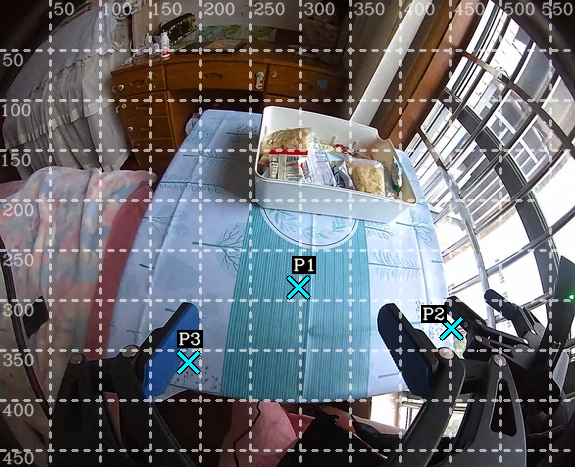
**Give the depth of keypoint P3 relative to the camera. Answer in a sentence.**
Keypoint P3 sits 258 millimeters from the camera.

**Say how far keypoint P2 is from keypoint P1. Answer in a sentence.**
The distance separating keypoint P2 and keypoint P1 is roughly 358 millimeters.

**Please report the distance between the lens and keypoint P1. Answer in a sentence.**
The photo places keypoint P1 at a depth of 343 millimeters.

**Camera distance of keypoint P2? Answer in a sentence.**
From where the picture was taken, keypoint P2 is about 352 millimeters away.

